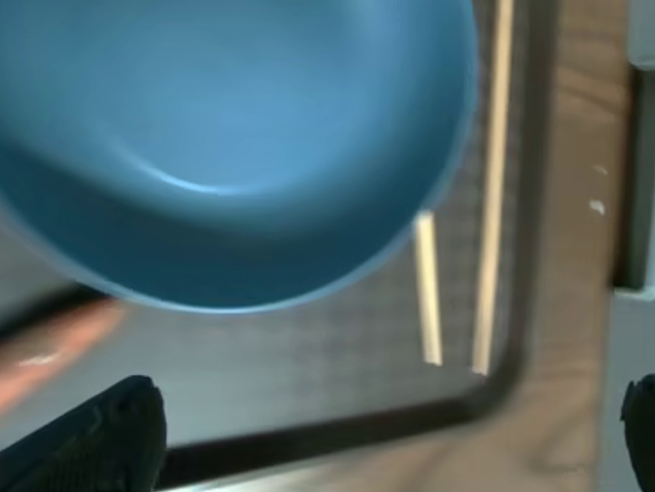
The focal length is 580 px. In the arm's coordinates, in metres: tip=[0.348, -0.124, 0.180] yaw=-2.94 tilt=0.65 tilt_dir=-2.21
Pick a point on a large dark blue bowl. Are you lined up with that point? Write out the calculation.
Large dark blue bowl: at (204, 52)
Where the gripper would land, going straight down: (201, 274)
Offset right in the image ≈ 0.007 m
Offset up in the image ≈ 0.093 m
Image right, in the arm's axes = (cos(yaw), sin(yaw)) = (cos(-2.94), sin(-2.94)) = (-0.980, -0.200)
Image up, in the arm's axes = (-sin(yaw), cos(yaw)) = (0.200, -0.980)
Move = offset right × image right + offset up × image up = 0.007 × (-0.980, -0.200) + 0.093 × (0.200, -0.980) = (0.012, -0.093) m
Target = tip + move = (0.348, -0.124) + (0.012, -0.093) = (0.360, -0.217) m
Distance to move = √(0.012² + (-0.093)²) = 0.094 m
Lined up (within 0.02 m)? 0.094 ≥ 0.02, so no
